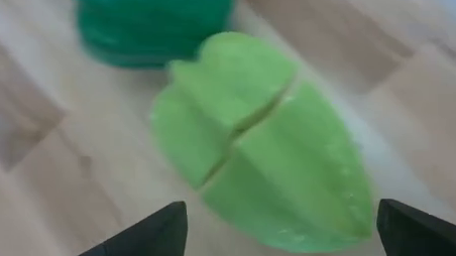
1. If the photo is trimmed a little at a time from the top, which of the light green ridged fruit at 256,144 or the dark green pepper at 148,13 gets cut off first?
the dark green pepper
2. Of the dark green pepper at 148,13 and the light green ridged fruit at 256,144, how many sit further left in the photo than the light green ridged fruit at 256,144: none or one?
one
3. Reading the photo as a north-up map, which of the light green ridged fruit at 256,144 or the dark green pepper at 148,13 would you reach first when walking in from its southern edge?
the light green ridged fruit
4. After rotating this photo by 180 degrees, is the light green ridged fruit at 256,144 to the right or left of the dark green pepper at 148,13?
left
